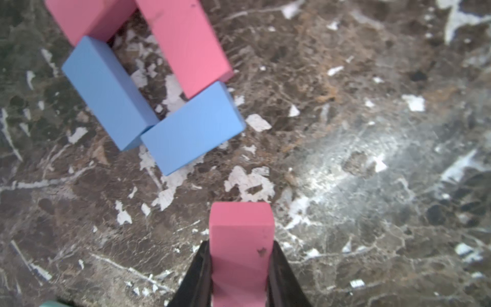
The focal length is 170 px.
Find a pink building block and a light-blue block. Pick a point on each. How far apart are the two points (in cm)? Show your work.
Pink building block: at (241, 222), depth ≈ 7.7 cm
Light-blue block: at (99, 78), depth ≈ 10.3 cm
Difference in the image plane ≈ 11.1 cm
Depth difference = 10.3 - 7.7 = 2.6 cm
Straight-line distance = √(difference in the image plane² + depth difference²) = √(11.1² + 2.6²) = 11.4 cm
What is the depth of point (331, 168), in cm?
10.8
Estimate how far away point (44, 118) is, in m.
0.136
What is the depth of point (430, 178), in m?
0.100
